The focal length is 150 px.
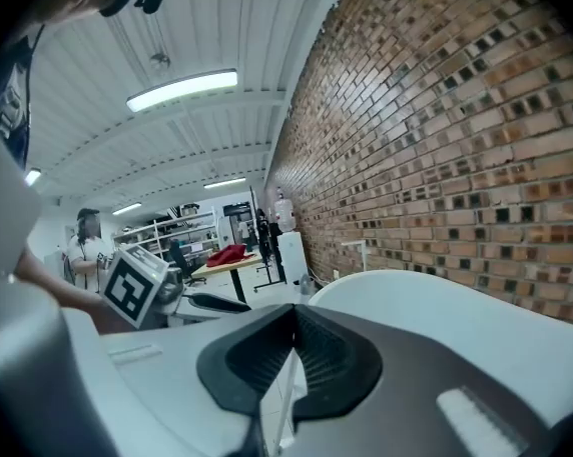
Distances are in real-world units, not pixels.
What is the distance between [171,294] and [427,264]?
0.868 m

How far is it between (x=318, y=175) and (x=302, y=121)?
64.2 centimetres

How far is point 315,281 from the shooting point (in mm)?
1909

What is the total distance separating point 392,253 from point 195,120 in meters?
2.972

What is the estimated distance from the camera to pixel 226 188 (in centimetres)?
443.8

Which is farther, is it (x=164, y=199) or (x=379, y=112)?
(x=164, y=199)

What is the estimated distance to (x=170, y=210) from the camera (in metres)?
4.309

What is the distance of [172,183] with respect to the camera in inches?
150.42

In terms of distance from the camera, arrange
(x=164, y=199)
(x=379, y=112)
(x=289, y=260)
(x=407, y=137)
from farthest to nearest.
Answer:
(x=164, y=199) > (x=289, y=260) > (x=379, y=112) > (x=407, y=137)

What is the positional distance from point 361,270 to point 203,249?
4.206 m

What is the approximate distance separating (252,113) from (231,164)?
189.6 centimetres

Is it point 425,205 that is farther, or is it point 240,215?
point 240,215

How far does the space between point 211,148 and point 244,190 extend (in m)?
1.799

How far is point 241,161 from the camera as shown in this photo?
3.771m

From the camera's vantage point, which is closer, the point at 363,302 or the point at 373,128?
the point at 363,302

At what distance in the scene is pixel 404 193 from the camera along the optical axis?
23.21 inches

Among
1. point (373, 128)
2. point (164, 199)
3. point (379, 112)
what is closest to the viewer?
point (379, 112)

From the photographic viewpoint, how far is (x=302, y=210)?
2.019 meters

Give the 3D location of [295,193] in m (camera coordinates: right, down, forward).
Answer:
(0.120, -0.505, 2.147)

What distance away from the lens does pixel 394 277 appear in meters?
0.569

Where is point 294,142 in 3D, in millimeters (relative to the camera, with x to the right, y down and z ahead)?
(84, -1077, 1753)

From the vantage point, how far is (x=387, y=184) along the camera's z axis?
0.674 metres

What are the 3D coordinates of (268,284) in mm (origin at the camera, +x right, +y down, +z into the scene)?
(-295, 924, 2412)
